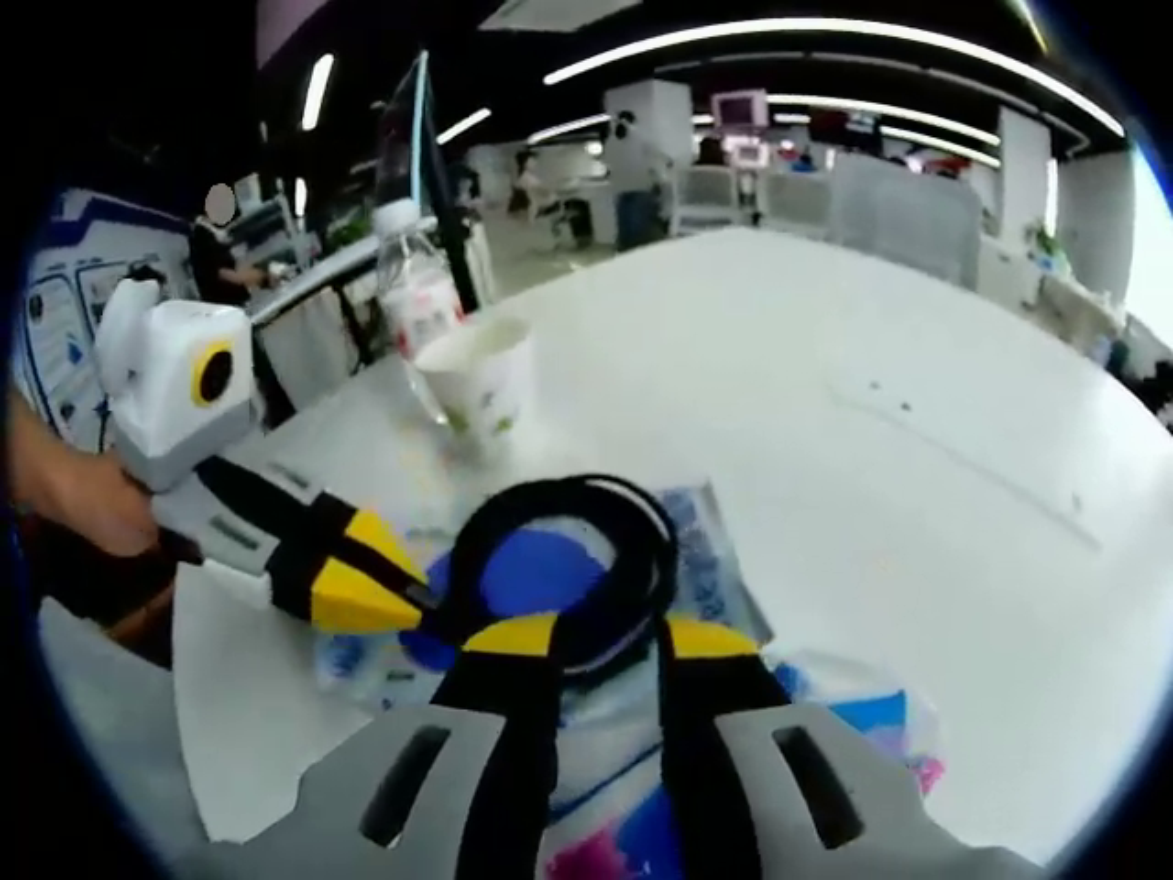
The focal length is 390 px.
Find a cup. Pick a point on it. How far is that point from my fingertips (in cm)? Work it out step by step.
Where the fingertips would meet: at (636, 604), depth ≈ 12.8 cm
Cup: at (479, 367), depth ≈ 19.2 cm
Forward = object depth − fingertip depth = 19.2 − 12.8 = 6.4 cm
Right of the fingertips ≈ -7.6 cm
Down from the fingertips ≈ -9.6 cm
Straight-line distance = √(forward² + right² + down²) = √(6.4² + (-7.6)² + (-9.6)²) = 13.8 cm
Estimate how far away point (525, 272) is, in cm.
331.4
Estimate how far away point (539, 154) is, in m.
3.876
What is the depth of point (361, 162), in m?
3.424
